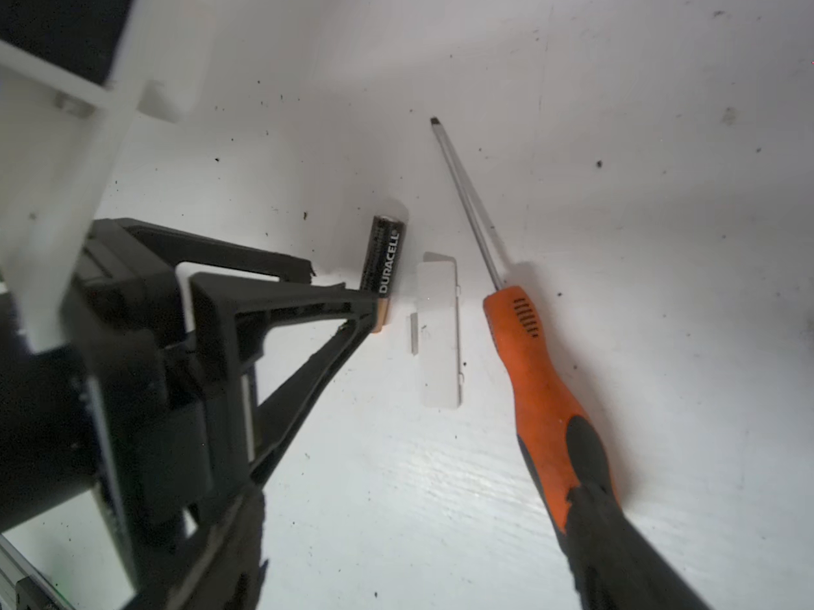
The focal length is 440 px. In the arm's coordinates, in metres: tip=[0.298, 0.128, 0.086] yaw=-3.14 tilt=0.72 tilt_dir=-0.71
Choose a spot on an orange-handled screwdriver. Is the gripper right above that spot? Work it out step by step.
Orange-handled screwdriver: pixel (565, 454)
Spot straight below the gripper: (511, 419)
Offset right in the image ≈ 0.018 m
Offset up in the image ≈ -0.006 m
Image right, in the arm's axes = (cos(yaw), sin(yaw)) = (cos(-3.14), sin(-3.14)) = (-1.000, -0.002)
Image up, in the arm's axes = (-sin(yaw), cos(yaw)) = (0.002, -1.000)
Move = offset right * image right + offset up * image up = 0.018 * (-1.000, -0.002) + (-0.006) * (0.002, -1.000) = (-0.018, 0.006) m
New position = tip + move = (0.298, 0.128) + (-0.018, 0.006) = (0.280, 0.134) m
Distance to move = sqrt((-0.018)^2 + 0.006^2) = 0.019 m
Lined up (within 0.02 m)? 0.019 < 0.02, so yes
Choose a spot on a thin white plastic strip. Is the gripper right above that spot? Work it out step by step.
Thin white plastic strip: pixel (435, 273)
Spot straight below the gripper: (511, 419)
Offset right in the image ≈ -0.043 m
Offset up in the image ≈ 0.043 m
Image right, in the arm's axes = (cos(yaw), sin(yaw)) = (cos(-3.14), sin(-3.14)) = (-1.000, -0.002)
Image up, in the arm's axes = (-sin(yaw), cos(yaw)) = (0.002, -1.000)
Move = offset right * image right + offset up * image up = -0.043 * (-1.000, -0.002) + 0.043 * (0.002, -1.000) = (0.043, -0.043) m
New position = tip + move = (0.298, 0.128) + (0.043, -0.043) = (0.341, 0.085) m
Distance to move = sqrt(0.043^2 + (-0.043)^2) = 0.061 m
Lined up (within 0.02 m)? 0.061 >= 0.02, so no
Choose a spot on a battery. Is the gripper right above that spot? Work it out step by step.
Battery: pixel (387, 227)
Spot straight below the gripper: (511, 419)
Offset right in the image ≈ -0.062 m
Offset up in the image ≈ 0.062 m
Image right, in the arm's axes = (cos(yaw), sin(yaw)) = (cos(-3.14), sin(-3.14)) = (-1.000, -0.002)
Image up, in the arm's axes = (-sin(yaw), cos(yaw)) = (0.002, -1.000)
Move = offset right * image right + offset up * image up = -0.062 * (-1.000, -0.002) + 0.062 * (0.002, -1.000) = (0.062, -0.062) m
New position = tip + move = (0.298, 0.128) + (0.062, -0.062) = (0.360, 0.066) m
Distance to move = sqrt(0.062^2 + (-0.062)^2) = 0.088 m
Lined up (within 0.02 m)? 0.088 >= 0.02, so no
